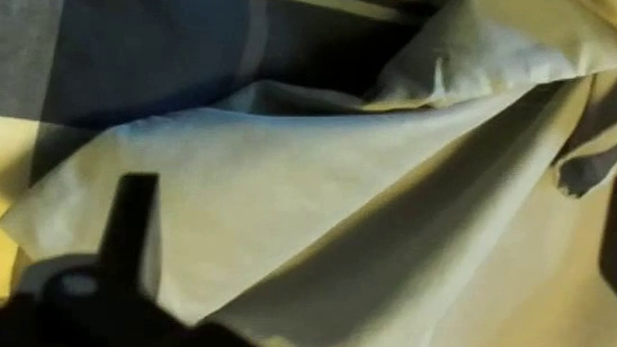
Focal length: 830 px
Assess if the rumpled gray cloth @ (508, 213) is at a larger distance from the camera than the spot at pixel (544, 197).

Nope

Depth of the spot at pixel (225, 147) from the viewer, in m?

The depth is 0.299 m.

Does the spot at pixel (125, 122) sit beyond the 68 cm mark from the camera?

Nope

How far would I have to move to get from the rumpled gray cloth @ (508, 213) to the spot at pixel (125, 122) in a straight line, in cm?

Looks like 17.7 cm.

